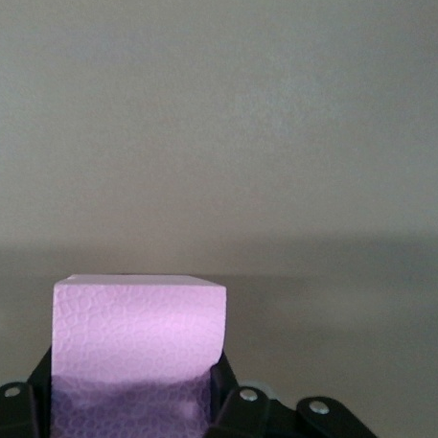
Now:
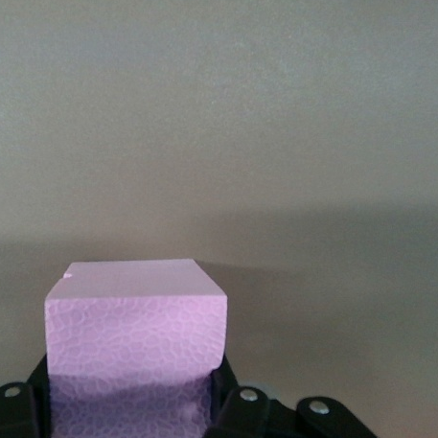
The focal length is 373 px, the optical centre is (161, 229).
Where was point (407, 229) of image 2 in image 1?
[402, 331]
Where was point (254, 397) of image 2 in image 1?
on the gripper
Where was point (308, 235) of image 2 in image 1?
[317, 332]
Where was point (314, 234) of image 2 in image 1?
[323, 332]
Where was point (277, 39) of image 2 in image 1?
[299, 174]
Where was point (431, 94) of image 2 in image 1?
[424, 222]
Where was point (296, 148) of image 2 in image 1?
[311, 261]
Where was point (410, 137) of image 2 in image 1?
[406, 256]
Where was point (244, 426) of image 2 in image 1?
on the gripper
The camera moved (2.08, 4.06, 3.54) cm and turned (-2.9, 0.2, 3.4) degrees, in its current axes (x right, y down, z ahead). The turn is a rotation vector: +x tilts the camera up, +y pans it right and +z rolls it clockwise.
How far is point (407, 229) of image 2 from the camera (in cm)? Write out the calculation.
Same point in image 1: (402, 331)
Lens distortion: small
Corrected for the turn = (402, 331) rotated by (2.9, -0.2, -3.4) degrees = (402, 297)
Parallax in y = 297 - 229 = 68 px
Pixels from centre = 297 - 229 = 68 px
Depth = (focal length · move down - pixels from centre · move ahead) / parallax = (373 · 4.06 - 68 · 3.54) / 68 = (1514.38 - 240.72) / 68 = 1273.66 / 68 = 18.7 cm
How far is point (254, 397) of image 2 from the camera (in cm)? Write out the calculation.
Same point in image 1: it moves with the camera, so can't triangulate
Depth by eye ≈ 11.3 cm
